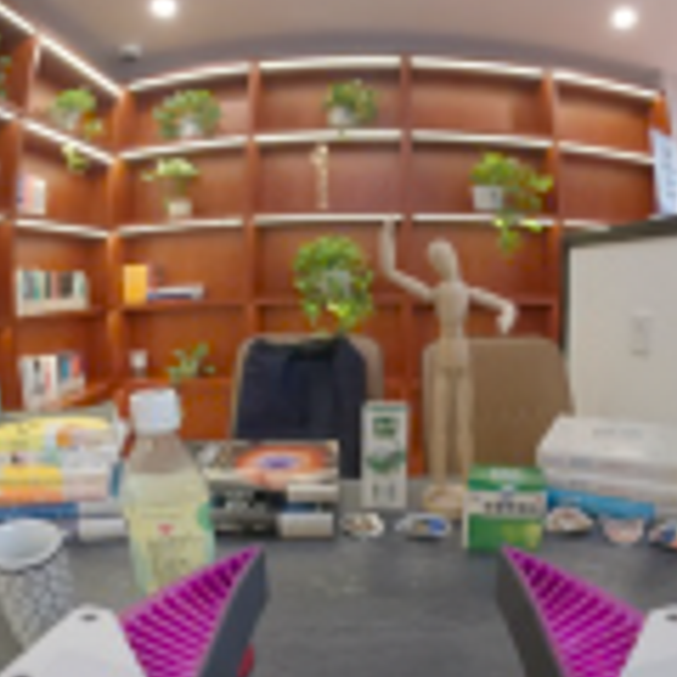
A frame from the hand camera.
the grey table at [363, 662] depth estimate: 0.32m
the chair at [499, 397] depth: 1.21m
the white box at [629, 465] camera distance: 0.50m
less depth (point [352, 42] vs point [555, 403]): point [555, 403]
